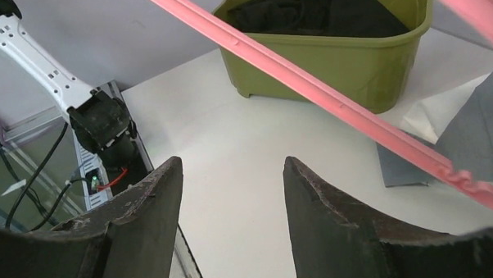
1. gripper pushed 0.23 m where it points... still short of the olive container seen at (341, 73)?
yes
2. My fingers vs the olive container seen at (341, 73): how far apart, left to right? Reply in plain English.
The off-center distance of the olive container seen at (341, 73) from the gripper centerline is 0.177 m right.
